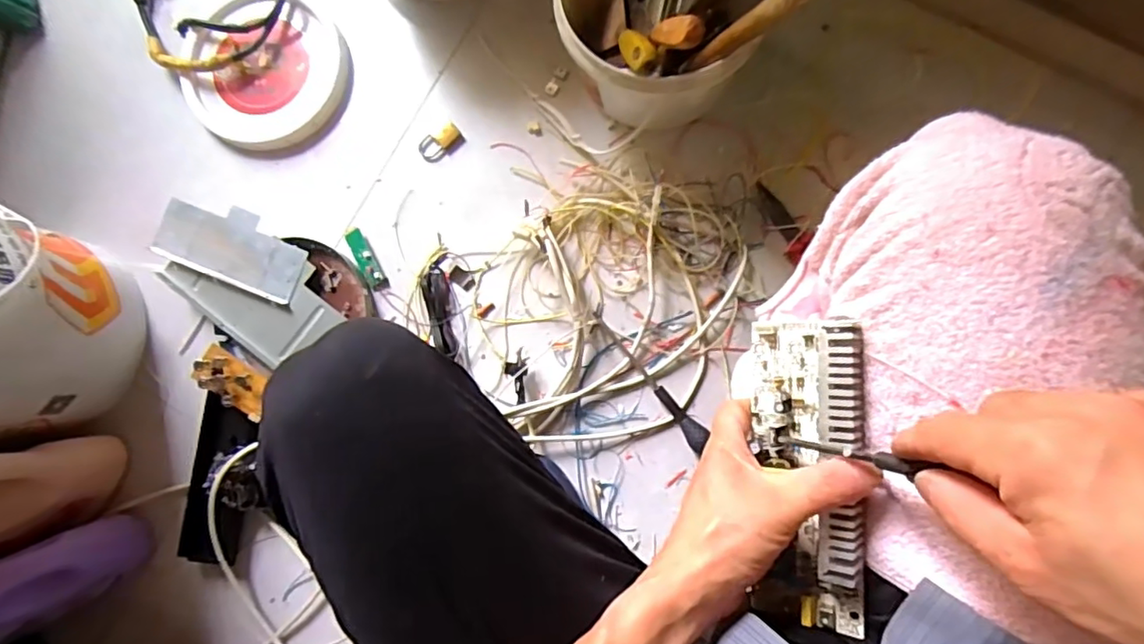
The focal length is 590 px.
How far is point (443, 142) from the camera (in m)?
0.780
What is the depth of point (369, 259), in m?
0.772
